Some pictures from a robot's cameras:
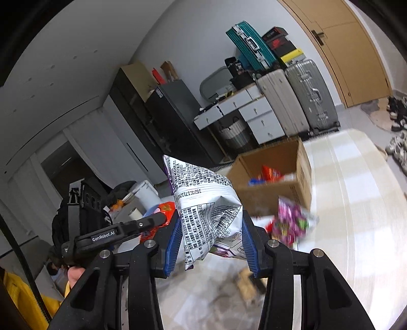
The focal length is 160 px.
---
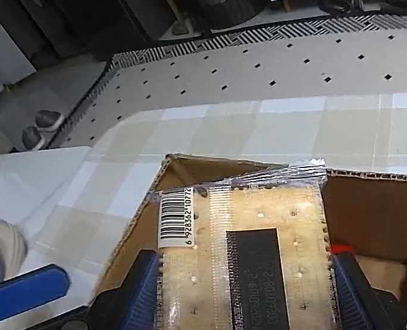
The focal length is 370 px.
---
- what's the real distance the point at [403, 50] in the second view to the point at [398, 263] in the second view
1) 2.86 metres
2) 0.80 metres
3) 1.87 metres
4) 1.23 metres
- 4
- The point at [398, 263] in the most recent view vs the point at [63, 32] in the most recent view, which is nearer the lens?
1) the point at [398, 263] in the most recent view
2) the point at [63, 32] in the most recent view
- 1
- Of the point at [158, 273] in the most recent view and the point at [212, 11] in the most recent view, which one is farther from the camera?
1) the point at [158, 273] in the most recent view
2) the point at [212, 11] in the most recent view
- 2
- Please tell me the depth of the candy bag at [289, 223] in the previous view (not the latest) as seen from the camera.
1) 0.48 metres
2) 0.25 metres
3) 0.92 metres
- 2
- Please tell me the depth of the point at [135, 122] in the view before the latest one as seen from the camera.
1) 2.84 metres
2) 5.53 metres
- 1
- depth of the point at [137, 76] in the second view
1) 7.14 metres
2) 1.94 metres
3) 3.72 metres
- 2
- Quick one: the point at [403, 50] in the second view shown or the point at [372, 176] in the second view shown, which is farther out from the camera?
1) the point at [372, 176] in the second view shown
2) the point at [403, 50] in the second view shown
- 2
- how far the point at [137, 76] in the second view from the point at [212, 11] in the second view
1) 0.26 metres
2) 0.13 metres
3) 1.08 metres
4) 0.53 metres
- 4
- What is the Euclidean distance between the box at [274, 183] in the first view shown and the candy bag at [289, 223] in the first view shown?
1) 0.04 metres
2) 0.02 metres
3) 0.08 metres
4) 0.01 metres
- 3
